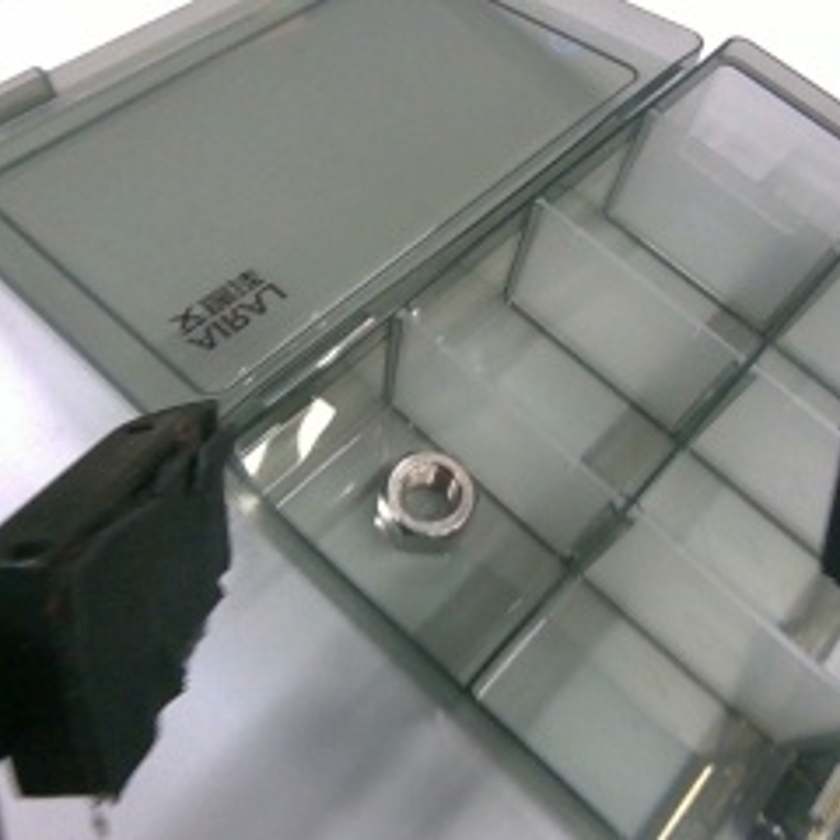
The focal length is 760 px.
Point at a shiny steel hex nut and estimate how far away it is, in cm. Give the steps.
Pixel: (425, 505)
Edge pixels: (403, 547), (447, 459)
Span in the image = √((447 − 403)² + (547 − 459)²) = 98 px
True span ≈ 2.3 cm
Distance = focal length × true span ÷ span in the image = 760 × 2.3 ÷ 98 = 17.8 cm
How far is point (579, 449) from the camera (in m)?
0.203
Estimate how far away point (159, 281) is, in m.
0.203
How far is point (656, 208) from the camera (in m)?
0.224
